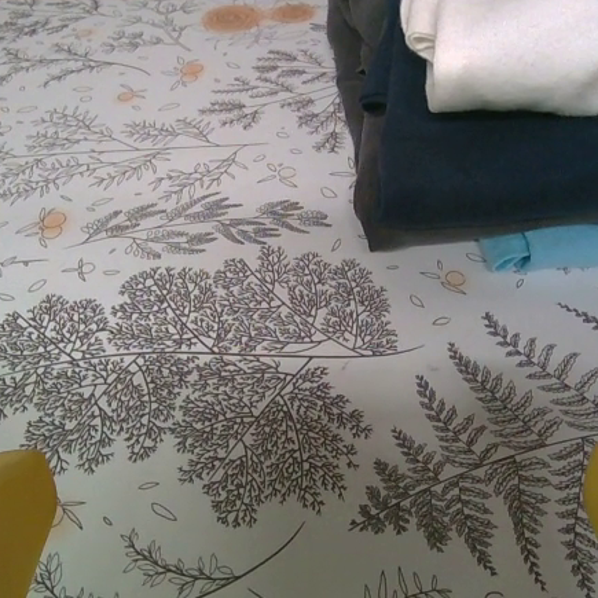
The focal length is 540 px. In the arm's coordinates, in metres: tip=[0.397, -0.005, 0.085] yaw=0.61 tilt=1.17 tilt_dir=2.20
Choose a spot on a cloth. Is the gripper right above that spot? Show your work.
Cloth: pixel (564, 26)
Spot straight below the gripper: (328, 570)
Offset right in the image ≈ 0.074 m
Offset up in the image ≈ 0.118 m
Image right, in the arm's axes = (cos(yaw), sin(yaw)) = (cos(0.61), sin(0.61)) = (0.820, 0.573)
Image up, in the arm's axes = (-sin(yaw), cos(yaw)) = (-0.573, 0.820)
Move = offset right * image right + offset up * image up = 0.074 * (0.820, 0.573) + 0.118 * (-0.573, 0.820) = (-0.007, 0.139) m
Target = tip + move = (0.397, -0.005) + (-0.007, 0.139) = (0.390, 0.134) m
Length of the move = sqrt((-0.007)^2 + 0.139^2) = 0.139 m
Lined up (within 0.02 m)? 0.139 >= 0.02, so no
